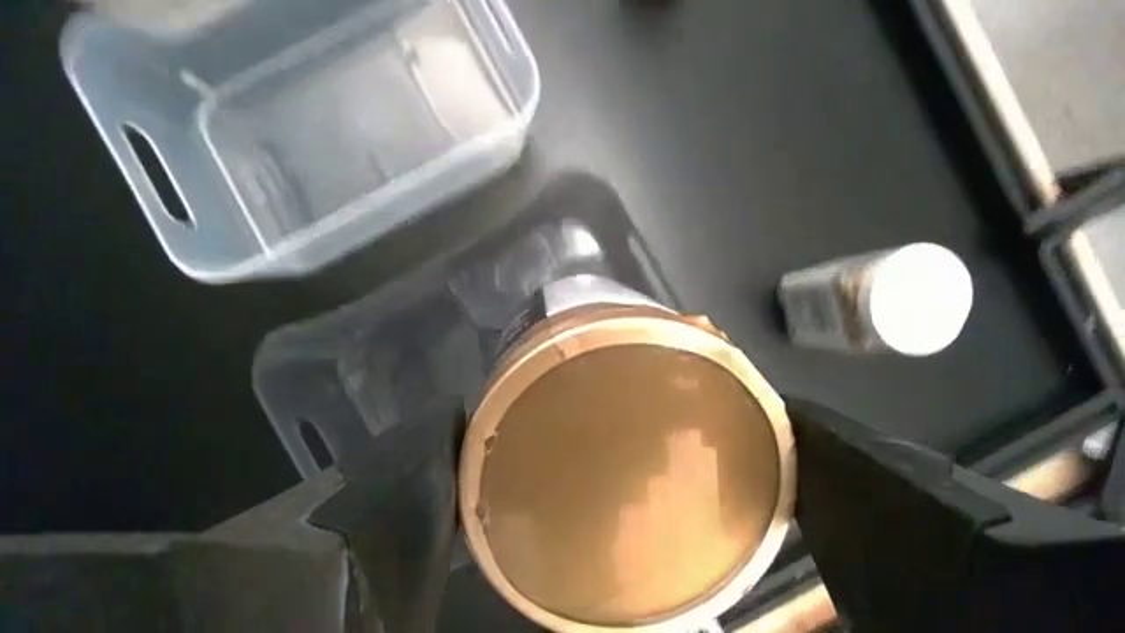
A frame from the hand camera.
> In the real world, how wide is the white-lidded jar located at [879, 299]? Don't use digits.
five centimetres
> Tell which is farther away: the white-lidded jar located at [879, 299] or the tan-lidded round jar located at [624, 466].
the white-lidded jar
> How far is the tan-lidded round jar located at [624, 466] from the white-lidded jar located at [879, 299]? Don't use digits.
twenty centimetres
